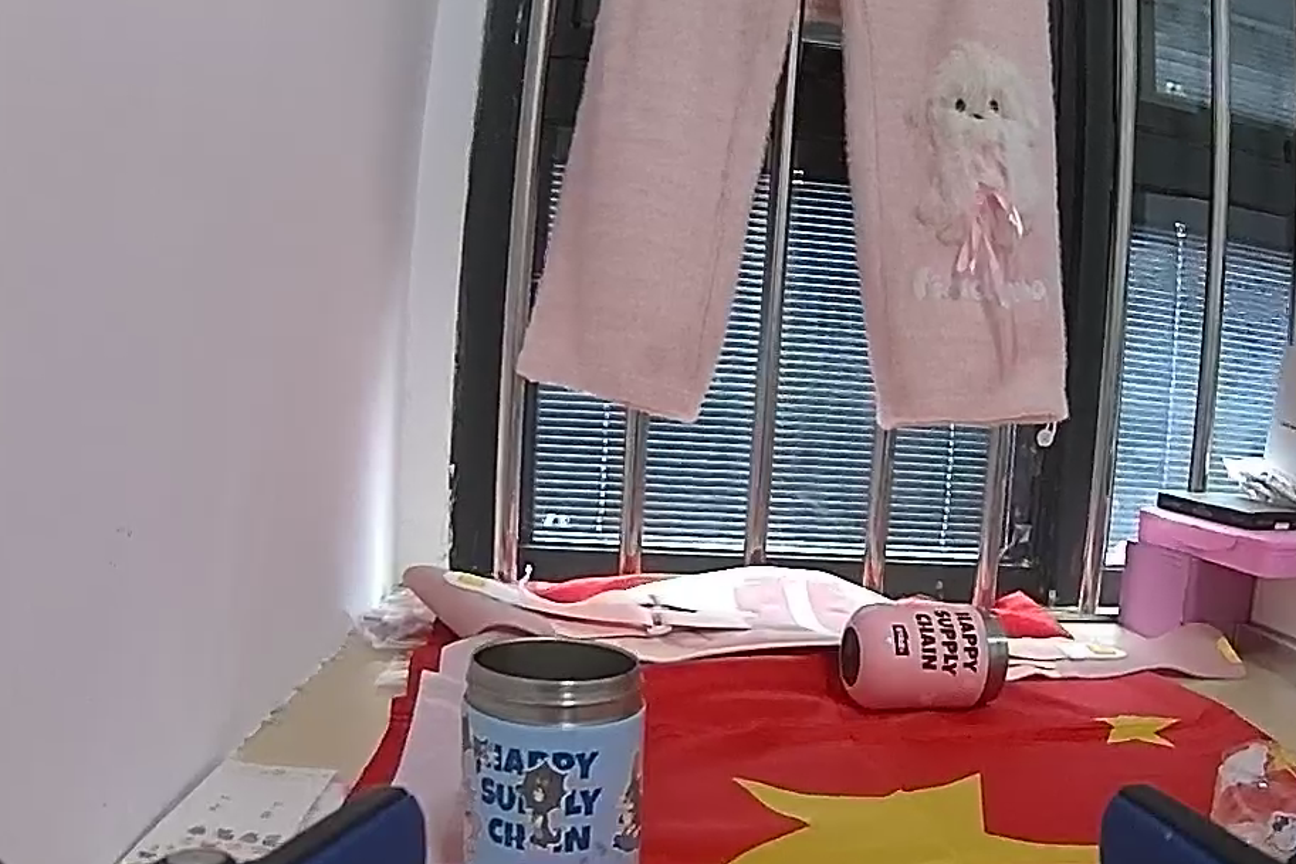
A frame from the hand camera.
If the photo were mistakenly rotated 180 degrees and then flipped left-to-right, which side of centre would the pink cup at x=926, y=656 be on, right or left?
Right

If the blue cup at x=554, y=781 and the pink cup at x=926, y=656 were packed into a tray keeping their left-to-right order from the photo, which end would the pink cup at x=926, y=656 go in, left or right?
Right

Would `dist(the pink cup at x=926, y=656) > dist(the blue cup at x=554, y=781)` evaluate to true, with dist measured from the camera?
Yes

